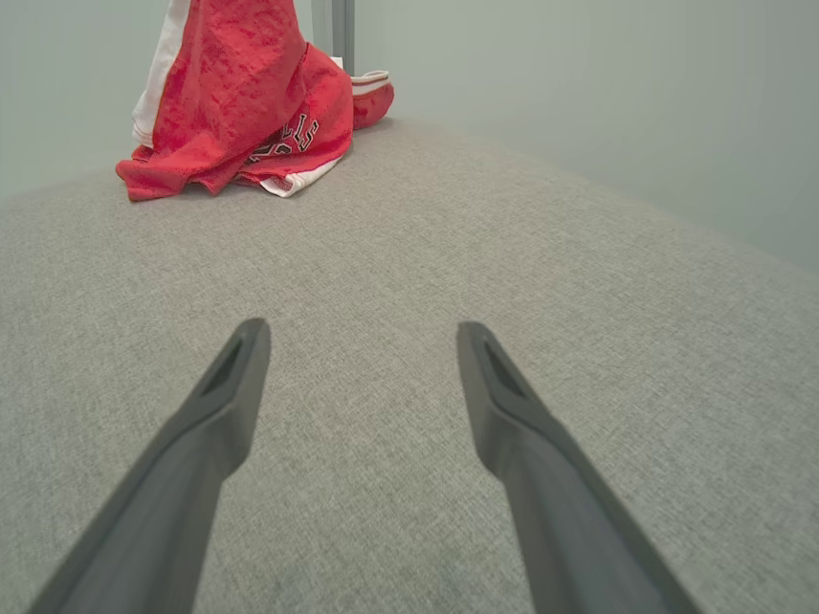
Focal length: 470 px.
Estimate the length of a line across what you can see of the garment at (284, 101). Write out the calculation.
True span ≈ 20.1 cm
Edge pixels: (152, 61), (366, 126)
Apparent span = √((366 − 152)² + (126 − 61)²) = 224 px
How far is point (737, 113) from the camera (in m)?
0.503
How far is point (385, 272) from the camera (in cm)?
26.6
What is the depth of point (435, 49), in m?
0.813
